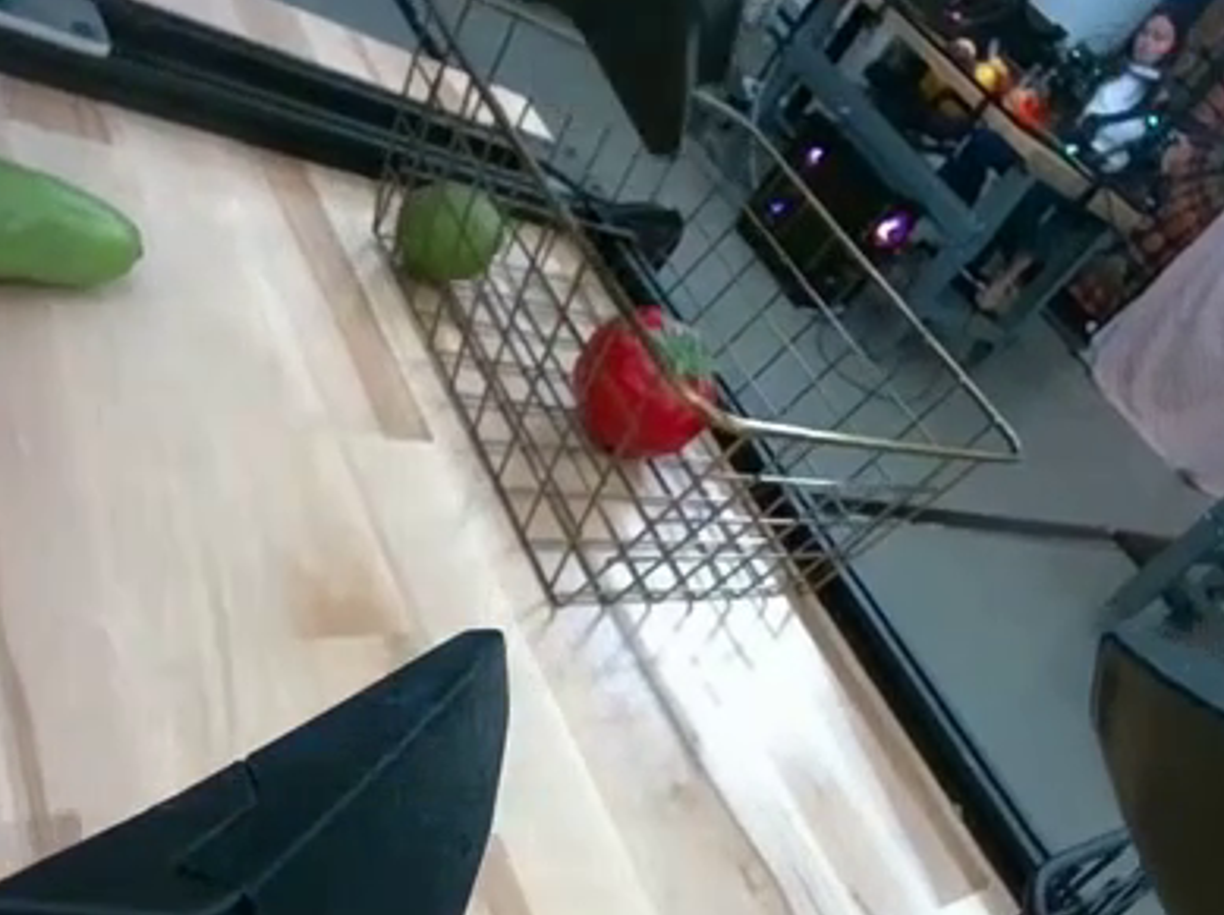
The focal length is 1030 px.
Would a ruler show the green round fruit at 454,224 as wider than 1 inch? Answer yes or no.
yes

